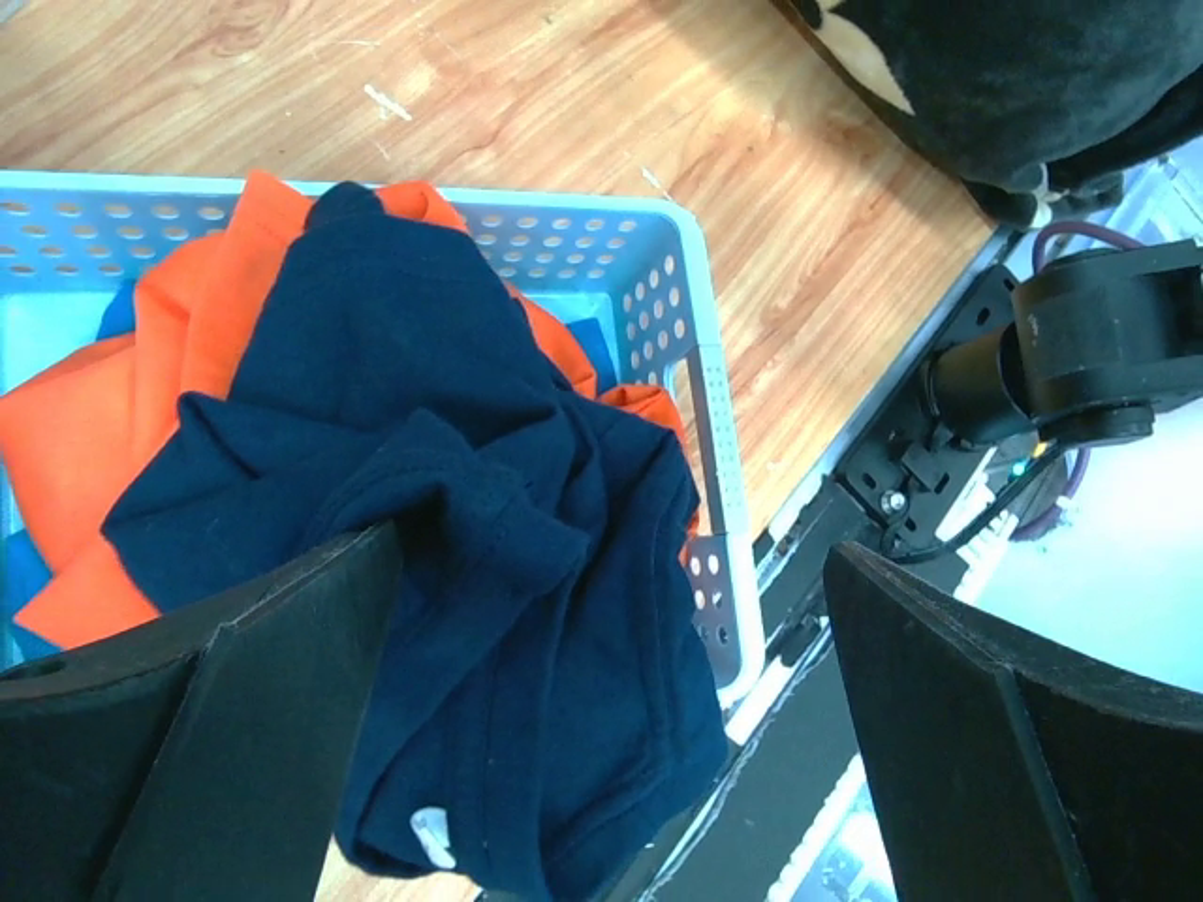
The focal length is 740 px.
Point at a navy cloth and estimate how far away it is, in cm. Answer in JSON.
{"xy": [546, 709], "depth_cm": 18.1}
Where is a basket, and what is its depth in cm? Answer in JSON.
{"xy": [615, 262], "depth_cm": 35.1}
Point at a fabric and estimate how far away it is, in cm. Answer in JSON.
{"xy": [85, 423], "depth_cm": 24.0}
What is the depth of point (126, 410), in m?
0.244
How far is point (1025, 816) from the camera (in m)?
0.076
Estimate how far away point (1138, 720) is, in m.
0.061
